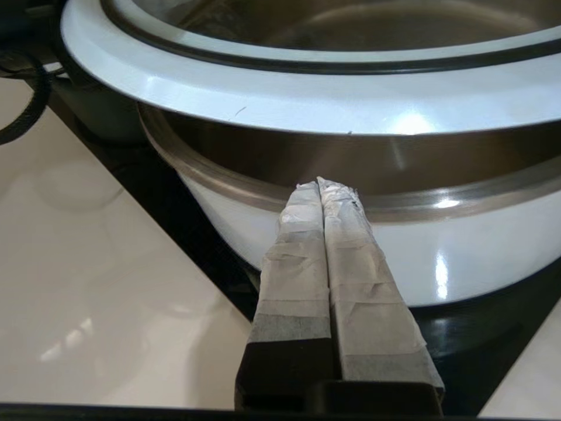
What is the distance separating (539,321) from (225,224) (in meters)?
0.20

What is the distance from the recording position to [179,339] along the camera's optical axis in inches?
9.96

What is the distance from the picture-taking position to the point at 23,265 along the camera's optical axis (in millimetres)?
330

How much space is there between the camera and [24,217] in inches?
14.49

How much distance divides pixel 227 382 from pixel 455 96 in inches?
7.79

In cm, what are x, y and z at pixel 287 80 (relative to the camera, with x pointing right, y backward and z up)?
(0.2, -13.2, 4.5)

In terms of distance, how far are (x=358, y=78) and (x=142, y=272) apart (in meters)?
0.23

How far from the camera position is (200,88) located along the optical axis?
0.453 feet

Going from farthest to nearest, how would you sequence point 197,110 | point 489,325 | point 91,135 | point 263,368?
point 91,135 > point 489,325 > point 197,110 > point 263,368

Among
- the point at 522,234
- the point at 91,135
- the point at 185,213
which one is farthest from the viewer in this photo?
the point at 91,135

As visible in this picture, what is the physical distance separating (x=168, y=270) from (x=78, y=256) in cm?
8.9

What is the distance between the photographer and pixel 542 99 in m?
0.11

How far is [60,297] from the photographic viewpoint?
0.983 ft

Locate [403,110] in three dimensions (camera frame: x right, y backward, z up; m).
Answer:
(0.038, -0.117, 0.031)

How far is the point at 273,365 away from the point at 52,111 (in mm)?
519

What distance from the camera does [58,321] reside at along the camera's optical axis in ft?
0.94

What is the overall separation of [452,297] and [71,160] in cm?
38.7

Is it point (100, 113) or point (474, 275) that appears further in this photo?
point (100, 113)

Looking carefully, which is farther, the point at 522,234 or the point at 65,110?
the point at 65,110

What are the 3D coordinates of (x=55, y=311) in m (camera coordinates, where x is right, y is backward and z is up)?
(-0.172, -0.292, -0.077)

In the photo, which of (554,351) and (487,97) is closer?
(487,97)

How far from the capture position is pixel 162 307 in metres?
0.27

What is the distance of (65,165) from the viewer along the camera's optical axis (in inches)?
15.91
